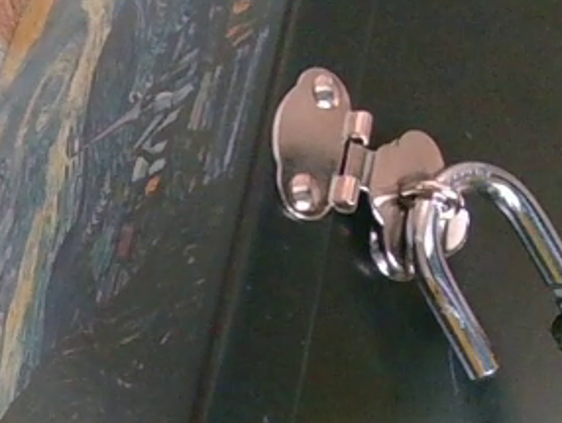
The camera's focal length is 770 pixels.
- est. distance the spot at 61,136 to the painted box located at 439,77 (centimeters): 8
- further back: the spot at 4,250 or the spot at 454,69: spot at 4,250
- viewer distance to the painted box located at 439,77 (centimeters): 13
- the spot at 61,136 to the spot at 362,83 depth separation (centimeters): 5
